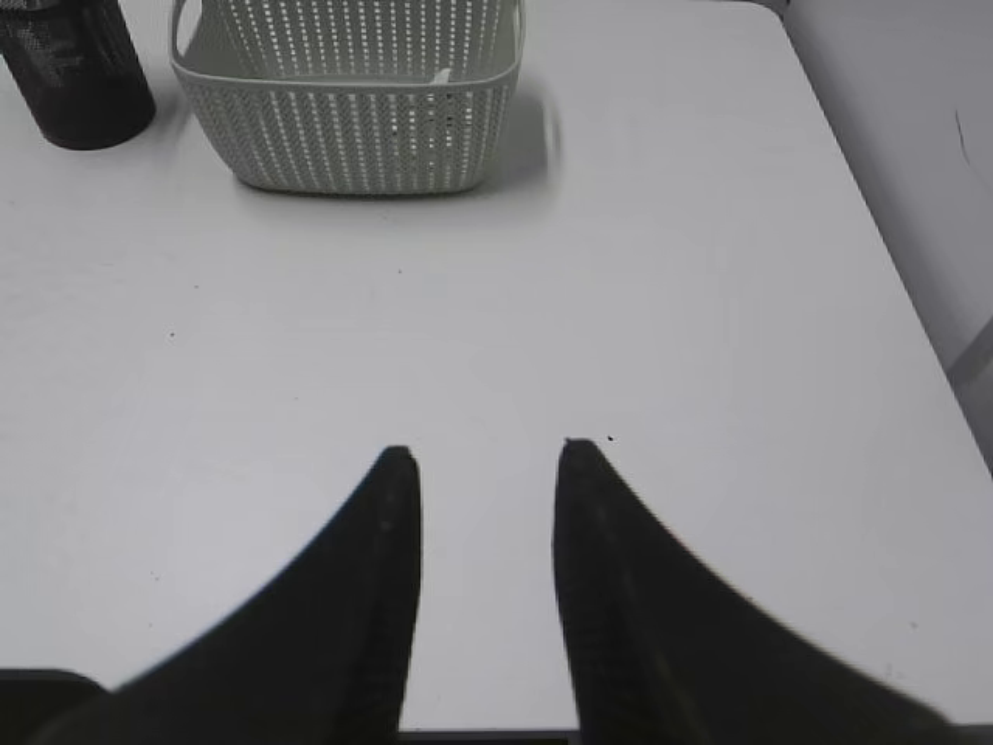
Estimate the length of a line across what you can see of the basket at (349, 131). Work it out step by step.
True size: about 18.2 cm
Opposite edges: (188, 98), (511, 98)
Size in the image = 511 - 188 = 323 px
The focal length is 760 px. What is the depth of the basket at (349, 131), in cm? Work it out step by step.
Depth = focal length * true size / size in the image = 760 * 18.2 / 323 = 42.8 cm
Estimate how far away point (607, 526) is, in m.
0.091
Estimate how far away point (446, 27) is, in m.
0.531
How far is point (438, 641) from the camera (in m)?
0.321
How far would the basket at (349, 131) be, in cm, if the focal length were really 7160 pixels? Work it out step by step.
Depth = focal length * true size / size in the image = 7160 * 18.2 / 323 = 403.4 cm
